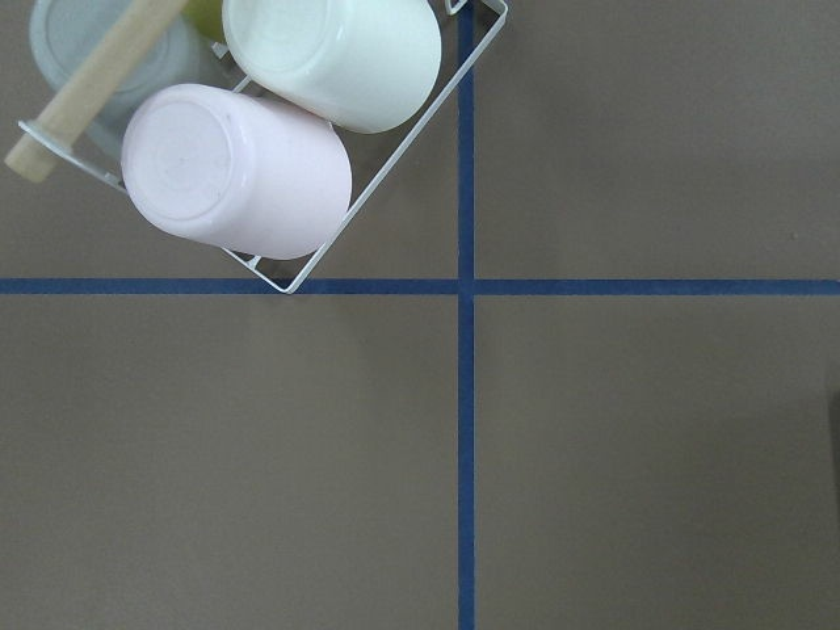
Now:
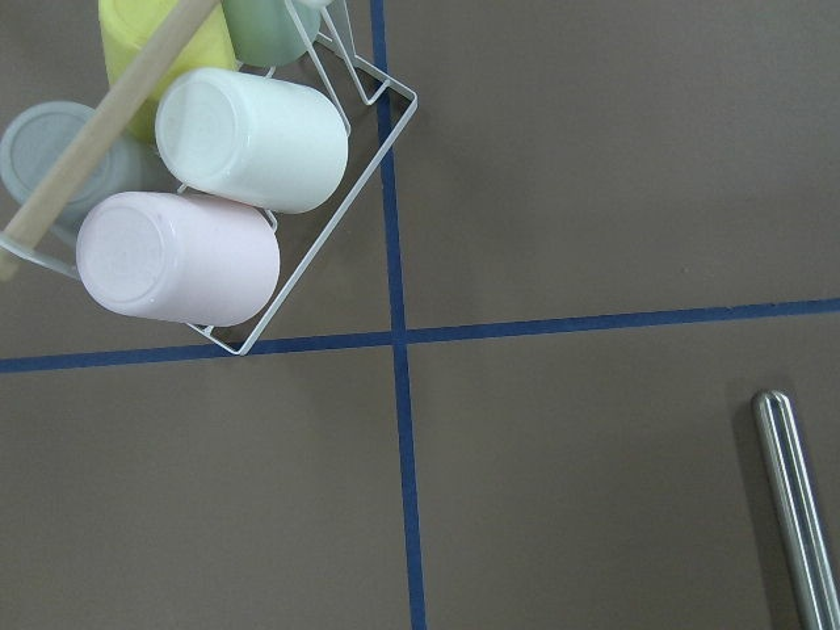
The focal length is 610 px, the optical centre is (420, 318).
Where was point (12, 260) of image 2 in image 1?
[46, 157]
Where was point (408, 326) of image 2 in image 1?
[477, 275]
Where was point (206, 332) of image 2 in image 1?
[251, 265]
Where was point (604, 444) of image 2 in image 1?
[685, 422]
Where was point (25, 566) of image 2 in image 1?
[40, 506]
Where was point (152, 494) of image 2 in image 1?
[183, 438]
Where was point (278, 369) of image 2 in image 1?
[329, 312]
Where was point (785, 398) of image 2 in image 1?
out of view
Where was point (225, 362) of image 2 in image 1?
[270, 301]
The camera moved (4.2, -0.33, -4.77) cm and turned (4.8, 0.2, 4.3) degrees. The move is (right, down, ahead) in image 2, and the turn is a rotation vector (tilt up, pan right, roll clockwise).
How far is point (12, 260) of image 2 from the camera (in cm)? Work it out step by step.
Match in image 1: (46, 157)
Lens distortion: small
With the camera's turn undone = (46, 157) rotated by (-4.8, -0.2, -4.3) degrees = (40, 238)
Shift in x = 40 - 12 = 28 px
Pixels from centre = 40 - 420 = -380 px
Depth = (focal length · move right - pixels from centre · move ahead) / shift = (610 · 4.2 - (-380) · (-4.77)) / 28 = (2562 - 1812.6) / 28 = 749.4 / 28 = 26.8 cm
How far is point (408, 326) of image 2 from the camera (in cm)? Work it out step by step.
Match in image 1: (477, 275)
Lens distortion: small
With the camera's turn undone = (477, 275) rotated by (-4.8, -0.2, -4.3) degrees = (473, 322)
Shift in x = 473 - 408 = 65 px
Pixels from centre = 473 - 420 = 53 px
Depth = (focal length · move right - pixels from centre · move ahead) / shift = (610 · 4.2 - 53 · (-4.77)) / 65 = (2562 - (-252.81)) / 65 = 2814.81 / 65 = 43.3 cm
